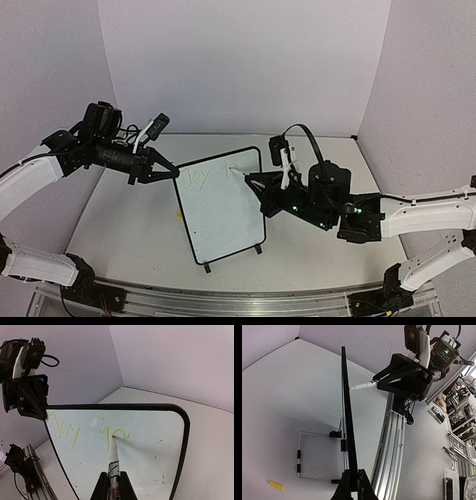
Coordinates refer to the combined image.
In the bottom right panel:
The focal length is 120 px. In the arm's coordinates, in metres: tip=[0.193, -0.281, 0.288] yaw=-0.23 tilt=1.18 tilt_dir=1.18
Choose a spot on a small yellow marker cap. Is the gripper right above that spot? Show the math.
Small yellow marker cap: pixel (275, 484)
Spot straight below the gripper: (320, 488)
Offset right in the image ≈ -0.127 m
Offset up in the image ≈ -0.016 m, ignoring height (the point only appears above the landing spot because of the viewpoint)
Image right, in the arm's axes = (cos(yaw), sin(yaw)) = (cos(-0.23), sin(-0.23)) = (0.974, -0.228)
Image up, in the arm's axes = (-sin(yaw), cos(yaw)) = (0.228, 0.974)
Move = offset right · image right + offset up · image up = -0.127 · (0.974, -0.228) + (-0.016) · (0.228, 0.974) = (-0.127, 0.013) m
New position = tip + move = (0.193, -0.281) + (-0.127, 0.013) = (0.066, -0.268) m
Length of the move = √((-0.127)² + 0.013²) = 0.128 m
Lined up (within 0.02 m)? 0.128 ≥ 0.02, so no
